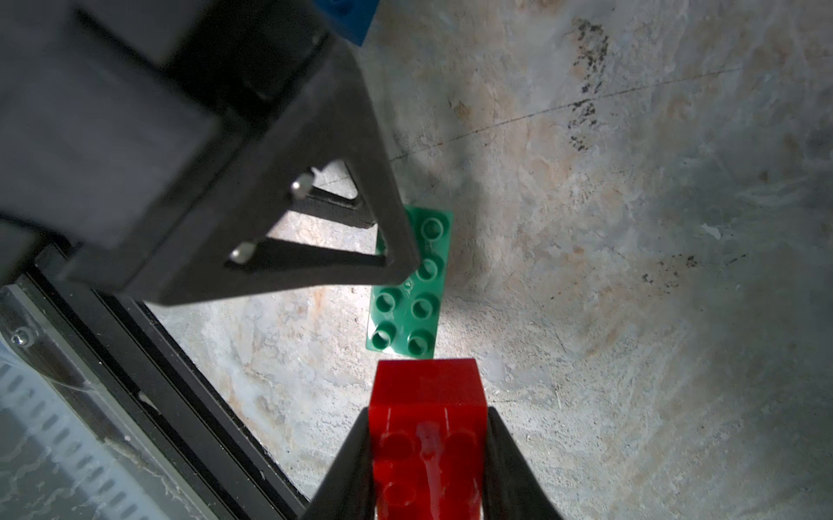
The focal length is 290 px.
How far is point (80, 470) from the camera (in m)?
0.202
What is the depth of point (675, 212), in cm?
15.1
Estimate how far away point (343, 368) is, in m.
0.179
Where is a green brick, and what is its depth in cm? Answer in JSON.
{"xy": [403, 318], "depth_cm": 13.0}
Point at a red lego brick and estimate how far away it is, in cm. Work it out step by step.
Pixel: (426, 414)
Edges: (371, 439), (484, 439)
Size in pixels = 484 - 371 = 113 px
True size ≈ 3.0 cm
Distance from the camera = focal length * true size / size in pixels = 290 * 3.0 / 113 = 7.7 cm
